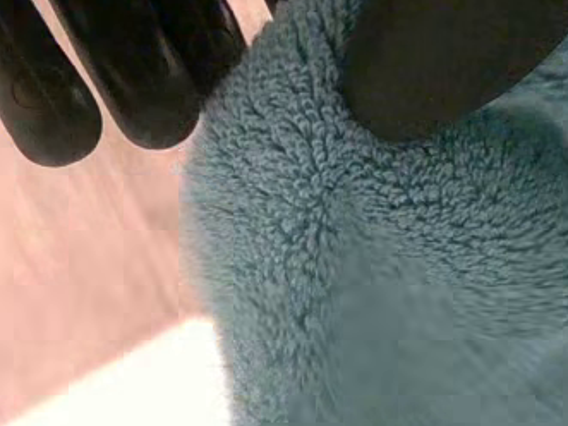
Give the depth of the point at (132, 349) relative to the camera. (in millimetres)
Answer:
about 686 millimetres
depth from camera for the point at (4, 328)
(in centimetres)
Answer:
about 63.6 centimetres
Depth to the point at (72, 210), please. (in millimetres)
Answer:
about 653 millimetres
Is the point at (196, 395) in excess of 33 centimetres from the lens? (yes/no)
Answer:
yes
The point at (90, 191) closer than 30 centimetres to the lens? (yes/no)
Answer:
no
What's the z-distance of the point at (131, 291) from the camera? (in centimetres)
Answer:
about 68.3 centimetres
